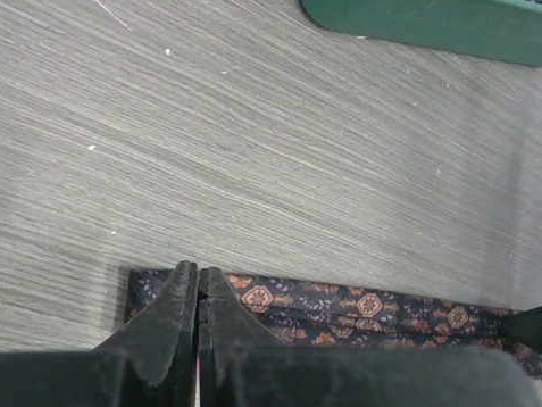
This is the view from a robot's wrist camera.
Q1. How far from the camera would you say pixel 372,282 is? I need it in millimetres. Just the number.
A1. 340

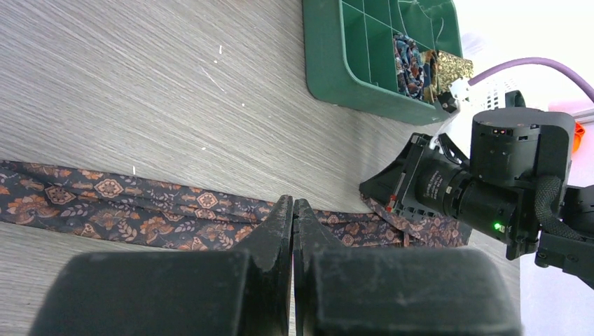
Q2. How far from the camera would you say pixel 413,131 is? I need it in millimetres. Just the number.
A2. 548

